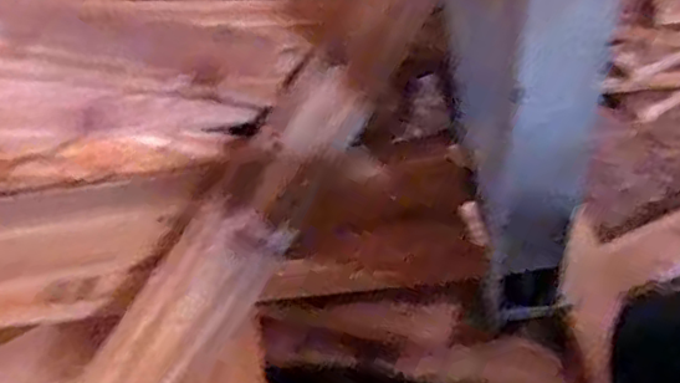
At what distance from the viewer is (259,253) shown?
0.589 m

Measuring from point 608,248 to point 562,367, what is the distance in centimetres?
17.7

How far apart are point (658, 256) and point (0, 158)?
626 mm

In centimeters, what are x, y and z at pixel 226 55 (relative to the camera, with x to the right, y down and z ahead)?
(-9.7, -11.7, 64.6)

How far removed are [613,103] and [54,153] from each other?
71.0 centimetres

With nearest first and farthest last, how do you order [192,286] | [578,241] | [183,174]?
[192,286] < [183,174] < [578,241]

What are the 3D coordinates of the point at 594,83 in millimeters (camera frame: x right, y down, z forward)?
(335, -141, 987)

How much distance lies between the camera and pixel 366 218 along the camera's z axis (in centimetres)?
65.3

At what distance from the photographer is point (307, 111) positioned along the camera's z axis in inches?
26.04

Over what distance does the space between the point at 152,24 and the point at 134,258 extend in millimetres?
202

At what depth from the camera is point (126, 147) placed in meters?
0.621

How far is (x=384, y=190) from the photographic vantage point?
2.220ft

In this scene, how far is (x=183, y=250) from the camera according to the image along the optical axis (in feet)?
1.814

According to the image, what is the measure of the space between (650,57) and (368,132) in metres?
0.482

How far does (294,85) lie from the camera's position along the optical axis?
2.180 ft

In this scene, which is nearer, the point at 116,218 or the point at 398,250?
the point at 116,218

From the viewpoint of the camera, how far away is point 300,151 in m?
0.638

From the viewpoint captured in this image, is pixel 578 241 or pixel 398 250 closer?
pixel 398 250

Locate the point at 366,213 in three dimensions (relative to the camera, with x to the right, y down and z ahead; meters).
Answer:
(0.023, 0.019, 0.657)

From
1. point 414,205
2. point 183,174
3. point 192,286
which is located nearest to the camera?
point 192,286

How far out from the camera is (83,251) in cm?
57.4

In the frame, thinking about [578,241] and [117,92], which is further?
[578,241]

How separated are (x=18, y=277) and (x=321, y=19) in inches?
13.67
